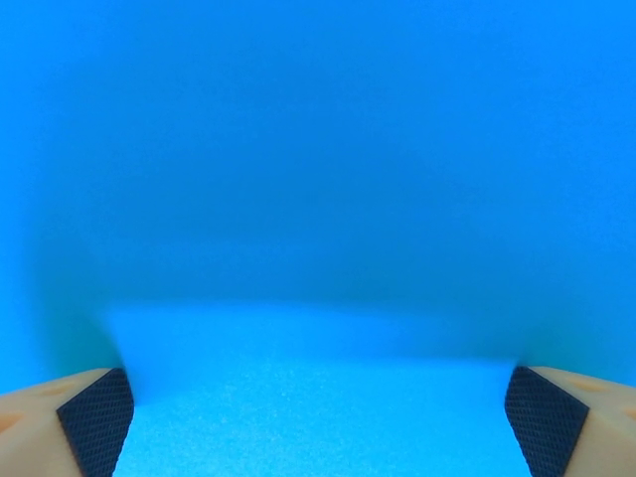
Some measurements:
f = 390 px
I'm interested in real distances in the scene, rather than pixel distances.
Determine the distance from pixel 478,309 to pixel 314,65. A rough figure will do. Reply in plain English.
My estimate is 2 inches.
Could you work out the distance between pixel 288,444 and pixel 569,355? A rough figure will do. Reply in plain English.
It's about 3 inches.
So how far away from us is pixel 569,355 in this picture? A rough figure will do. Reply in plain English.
Its depth is about 3 inches.
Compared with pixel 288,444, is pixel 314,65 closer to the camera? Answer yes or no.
yes
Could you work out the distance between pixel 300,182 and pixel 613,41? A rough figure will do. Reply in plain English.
About 2 inches apart.
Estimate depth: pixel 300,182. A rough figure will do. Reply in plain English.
About 3 inches.
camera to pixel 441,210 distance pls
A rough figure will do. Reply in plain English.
Approximately 3 inches.
